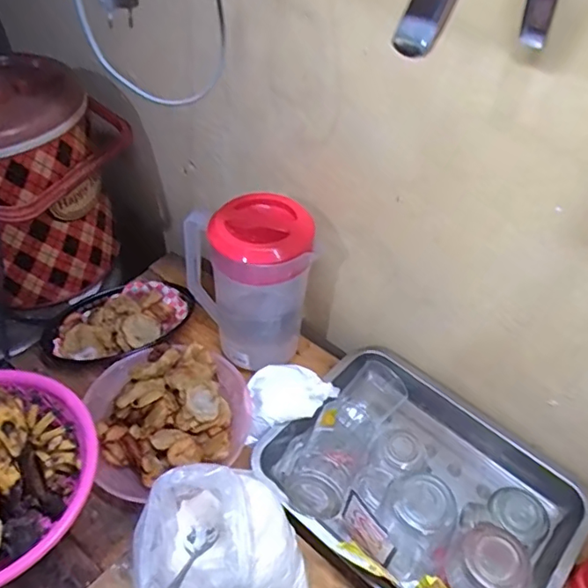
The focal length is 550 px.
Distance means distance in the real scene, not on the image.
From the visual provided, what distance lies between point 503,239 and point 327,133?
237 millimetres

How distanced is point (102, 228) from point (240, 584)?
0.624 meters

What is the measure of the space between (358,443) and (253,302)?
224mm

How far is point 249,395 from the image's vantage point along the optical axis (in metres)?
0.712

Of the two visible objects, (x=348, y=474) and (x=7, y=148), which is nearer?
(x=348, y=474)

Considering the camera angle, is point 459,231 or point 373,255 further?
point 373,255

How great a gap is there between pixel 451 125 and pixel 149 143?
2.080ft

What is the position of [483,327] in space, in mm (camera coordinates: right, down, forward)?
(220, 39, 634)

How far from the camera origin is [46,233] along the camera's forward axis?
0.806m

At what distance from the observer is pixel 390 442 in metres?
0.639

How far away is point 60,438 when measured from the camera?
629 mm

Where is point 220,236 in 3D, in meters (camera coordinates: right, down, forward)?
(-0.089, -0.070, 0.662)

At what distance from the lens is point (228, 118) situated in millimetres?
766

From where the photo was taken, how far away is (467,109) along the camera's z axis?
0.524 metres

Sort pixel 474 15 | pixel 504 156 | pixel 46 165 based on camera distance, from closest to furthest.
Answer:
1. pixel 474 15
2. pixel 504 156
3. pixel 46 165

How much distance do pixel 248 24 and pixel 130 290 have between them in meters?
0.427

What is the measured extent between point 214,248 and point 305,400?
224 millimetres

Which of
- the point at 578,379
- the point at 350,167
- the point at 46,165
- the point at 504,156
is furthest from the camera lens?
the point at 46,165

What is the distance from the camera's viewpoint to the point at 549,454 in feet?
2.160

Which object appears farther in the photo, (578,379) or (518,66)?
(578,379)

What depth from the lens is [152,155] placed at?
1028 mm

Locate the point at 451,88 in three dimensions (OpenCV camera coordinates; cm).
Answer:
(15.0, -19.6, 52.1)

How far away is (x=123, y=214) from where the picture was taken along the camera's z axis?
1.095 meters
